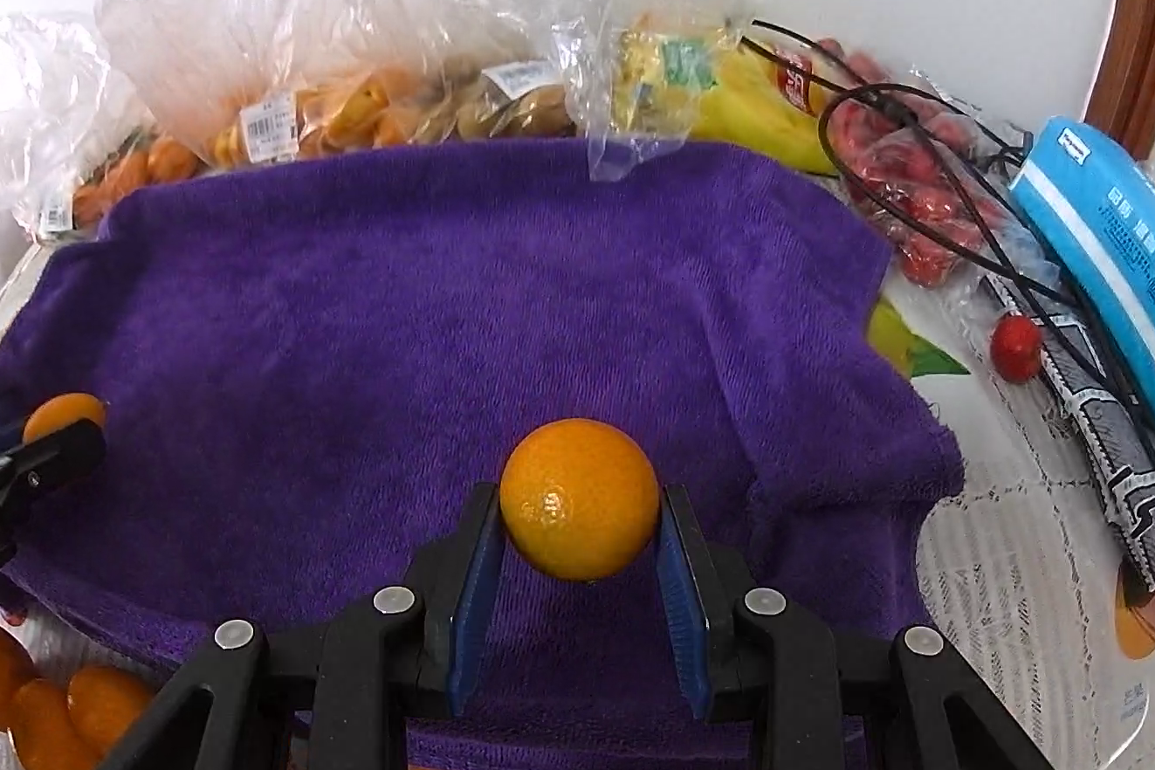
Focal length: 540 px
Scanning the photo from top to bottom, which of the small orange at (580,499) or the small red fruit at (1017,338) would you reach last?
=> the small orange
If the screen darkens row by row starting at the bottom, which of the small red fruit at (1017,338) or the small orange at (580,499) goes dark first?
=> the small orange
If objects are stored in an array ordered by image column, with index 0 at the left, which gets the last index: the small red fruit at (1017,338) or the small orange at (580,499)?
=> the small red fruit
Working rightmost-first in the camera view, which should be grasped before the other, the small red fruit at (1017,338) or the small orange at (580,499)?
=> the small red fruit
Suppose a sound pulse were emitted from the camera. Which would it hit sooner, the small red fruit at (1017,338) or the small orange at (580,499)?
=> the small orange
